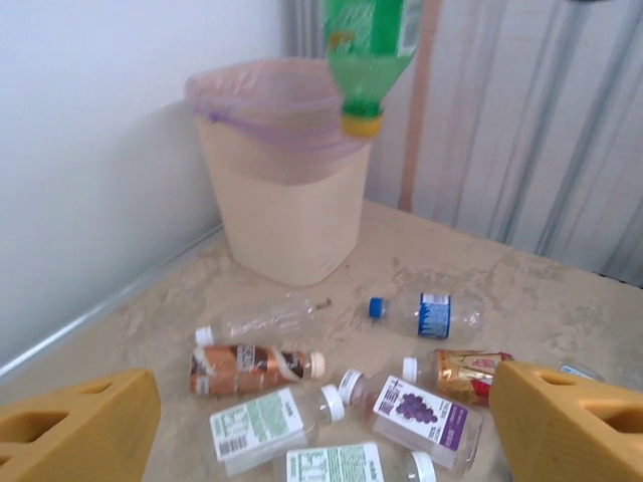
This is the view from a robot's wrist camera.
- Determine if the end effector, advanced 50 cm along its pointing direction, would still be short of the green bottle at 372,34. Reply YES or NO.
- NO.
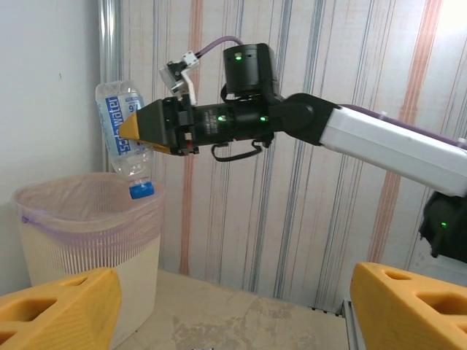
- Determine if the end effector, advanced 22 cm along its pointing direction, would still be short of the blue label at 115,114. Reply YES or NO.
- YES.
